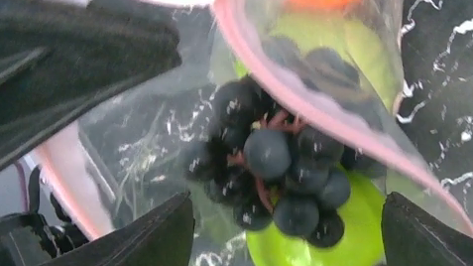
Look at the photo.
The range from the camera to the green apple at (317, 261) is 19.9 cm.
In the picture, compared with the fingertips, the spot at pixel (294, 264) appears lower.
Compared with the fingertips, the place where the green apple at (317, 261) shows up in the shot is lower.
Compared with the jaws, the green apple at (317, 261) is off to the right.
